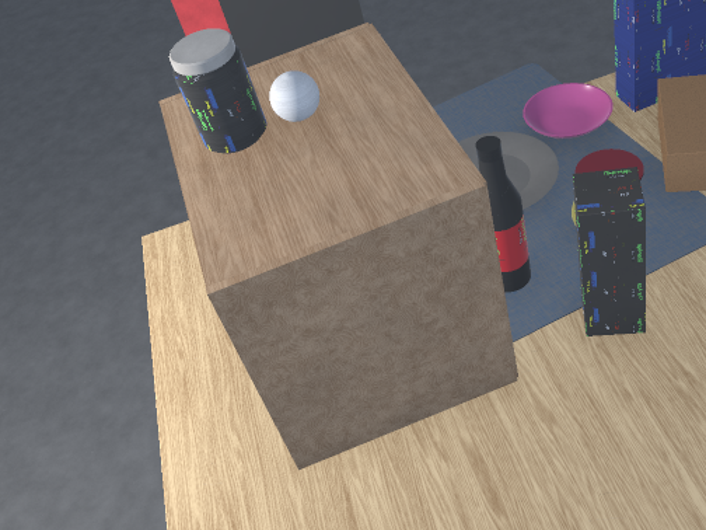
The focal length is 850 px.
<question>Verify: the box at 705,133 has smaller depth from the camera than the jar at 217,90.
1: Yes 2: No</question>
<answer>2: No</answer>
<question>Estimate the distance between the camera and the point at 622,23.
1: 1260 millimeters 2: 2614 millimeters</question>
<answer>1: 1260 millimeters</answer>
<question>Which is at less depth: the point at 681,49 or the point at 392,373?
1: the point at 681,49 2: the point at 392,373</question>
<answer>2: the point at 392,373</answer>
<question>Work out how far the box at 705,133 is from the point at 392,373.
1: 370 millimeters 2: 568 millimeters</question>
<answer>2: 568 millimeters</answer>
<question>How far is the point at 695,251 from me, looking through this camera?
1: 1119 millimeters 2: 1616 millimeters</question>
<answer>1: 1119 millimeters</answer>
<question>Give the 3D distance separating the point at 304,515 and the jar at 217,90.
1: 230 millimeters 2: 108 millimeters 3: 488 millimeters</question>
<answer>3: 488 millimeters</answer>
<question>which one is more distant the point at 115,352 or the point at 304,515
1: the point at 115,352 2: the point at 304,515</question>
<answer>1: the point at 115,352</answer>
